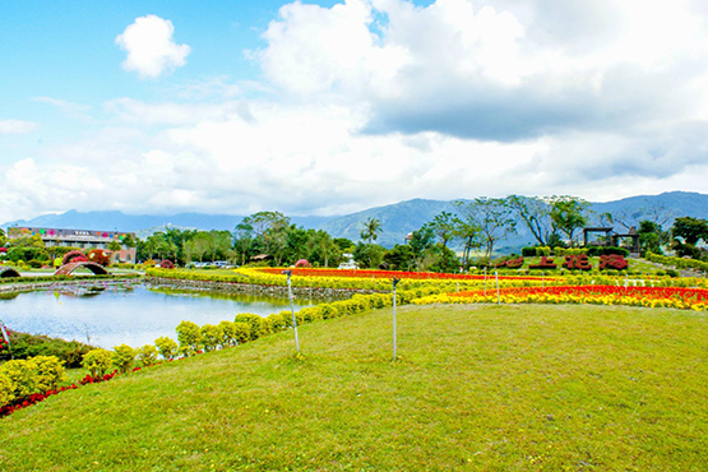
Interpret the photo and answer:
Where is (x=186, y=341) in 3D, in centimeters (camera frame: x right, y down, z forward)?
(-420, 265, 1002)

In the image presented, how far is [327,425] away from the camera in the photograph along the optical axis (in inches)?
216

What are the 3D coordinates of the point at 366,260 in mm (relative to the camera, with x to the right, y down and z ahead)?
(1744, 3518, 56432)

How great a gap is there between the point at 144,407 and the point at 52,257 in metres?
76.2

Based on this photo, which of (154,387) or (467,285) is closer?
(154,387)

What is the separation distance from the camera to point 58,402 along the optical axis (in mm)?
6249

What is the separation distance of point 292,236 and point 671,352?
192 ft

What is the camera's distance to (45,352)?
8809 millimetres

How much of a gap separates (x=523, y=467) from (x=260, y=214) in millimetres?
63429

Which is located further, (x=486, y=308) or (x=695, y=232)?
(x=695, y=232)

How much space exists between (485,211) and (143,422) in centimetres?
5012

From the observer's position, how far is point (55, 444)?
496cm

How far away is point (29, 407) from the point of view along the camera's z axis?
6093 mm

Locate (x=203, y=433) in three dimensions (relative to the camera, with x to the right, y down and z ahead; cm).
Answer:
(-197, 258, 521)

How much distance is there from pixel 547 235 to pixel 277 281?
39721mm

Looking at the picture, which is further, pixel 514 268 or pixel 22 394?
pixel 514 268

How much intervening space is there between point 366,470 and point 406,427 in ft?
3.52

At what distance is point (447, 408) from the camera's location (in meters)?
6.01

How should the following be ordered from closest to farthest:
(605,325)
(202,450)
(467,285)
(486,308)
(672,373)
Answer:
(202,450) < (672,373) < (605,325) < (486,308) < (467,285)

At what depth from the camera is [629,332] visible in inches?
395

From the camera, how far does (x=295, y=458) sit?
4.72 metres

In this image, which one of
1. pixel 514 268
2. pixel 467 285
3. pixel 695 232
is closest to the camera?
pixel 467 285

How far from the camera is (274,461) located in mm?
4653
